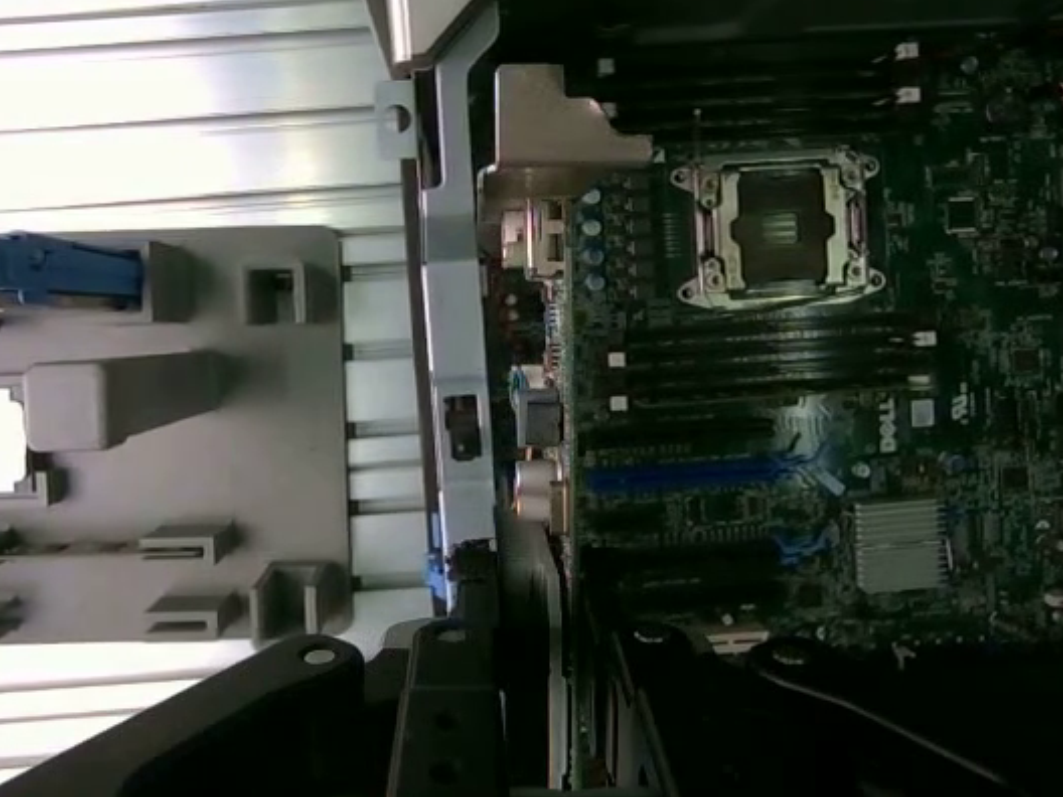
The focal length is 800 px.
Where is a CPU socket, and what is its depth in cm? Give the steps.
Pixel: (782, 216)
Endpoints: (697, 234), (865, 223)
Size in the image = √((865 - 697)² + (234 - 223)²) = 168 px
Real size ≈ 8.3 cm
Distance = focal length · real size / size in the image = 800 · 8.3 / 168 = 39.5 cm
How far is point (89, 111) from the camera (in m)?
0.40
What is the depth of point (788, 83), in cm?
37.9
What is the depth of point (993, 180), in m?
0.39
